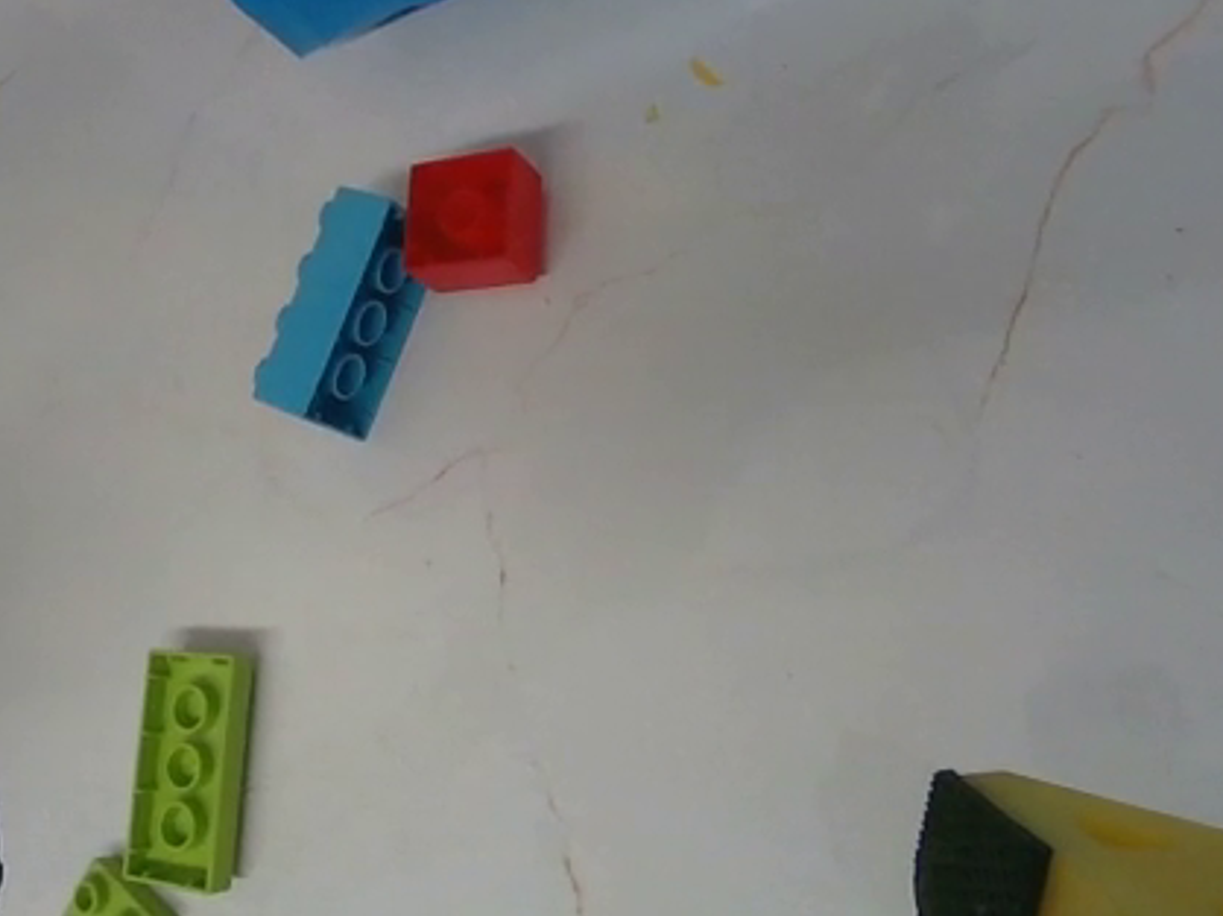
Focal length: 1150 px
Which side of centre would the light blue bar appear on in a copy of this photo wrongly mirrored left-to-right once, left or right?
right
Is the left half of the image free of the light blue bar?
no
